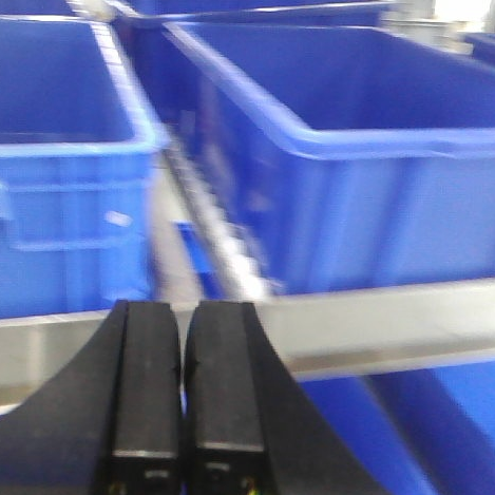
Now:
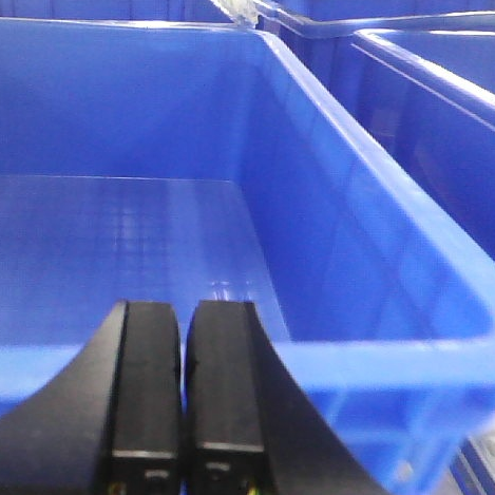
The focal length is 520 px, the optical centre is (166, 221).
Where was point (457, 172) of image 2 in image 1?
[210, 110]
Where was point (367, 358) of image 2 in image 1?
[71, 148]
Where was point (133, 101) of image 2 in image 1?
[7, 74]
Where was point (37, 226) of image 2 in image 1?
out of view
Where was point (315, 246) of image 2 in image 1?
hidden
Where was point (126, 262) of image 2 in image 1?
hidden
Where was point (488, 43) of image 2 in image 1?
[259, 32]
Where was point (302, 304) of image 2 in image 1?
hidden
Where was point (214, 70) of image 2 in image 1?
[65, 50]
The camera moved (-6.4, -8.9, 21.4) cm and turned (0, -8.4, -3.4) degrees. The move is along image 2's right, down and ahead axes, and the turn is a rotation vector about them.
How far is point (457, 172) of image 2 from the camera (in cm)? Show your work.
Same point in image 1: (210, 110)
Lens distortion: small
Without the rotation = (210, 110) rotated by (0, 8.4, 3.4) degrees = (295, 112)
Disparity in x = 295 - 457 = -162 px
Pixels from centre = 295 - 166 = 129 px
Depth = (focal length * move right - pixels from centre * move ahead) / disparity = (520 * (-6.4) - 129 * 21.4) / (-162) = (-3328 - 2760.6) / (-162) = -6088.6 / (-162) = 37.6 cm
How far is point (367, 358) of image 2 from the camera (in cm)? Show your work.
Same point in image 1: (71, 148)
Lens distortion: small
Without the rotation = (71, 148) rotated by (0, 8.4, 3.4) degrees = (153, 146)
Disparity in x = 153 - 367 = -214 px
Pixels from centre = 153 - 166 = -13 px
Depth = (focal length * move right - pixels from centre * move ahead) / disparity = (520 * (-6.4) - (-13) * 21.4) / (-214) = (-3328 - (-278.2)) / (-214) = -3049.8 / (-214) = 14.3 cm
